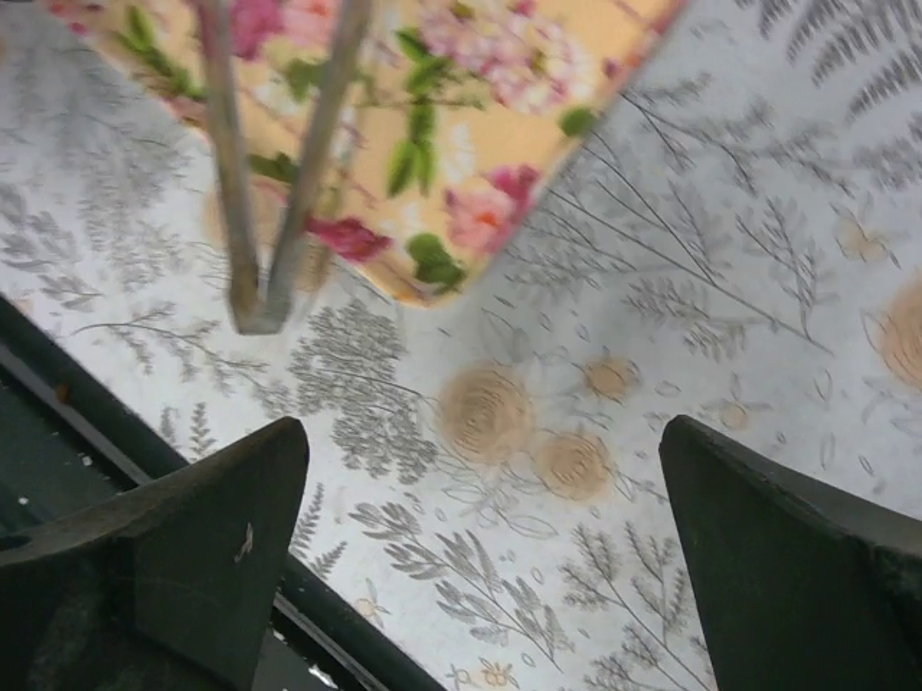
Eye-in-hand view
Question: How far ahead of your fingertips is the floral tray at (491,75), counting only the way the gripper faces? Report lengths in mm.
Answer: about 162 mm

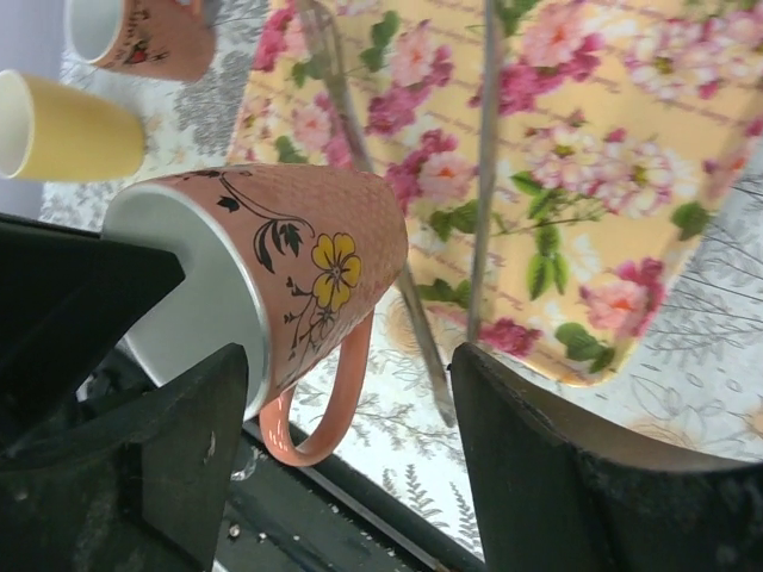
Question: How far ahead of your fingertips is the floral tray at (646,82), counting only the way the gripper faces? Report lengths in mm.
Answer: about 151 mm

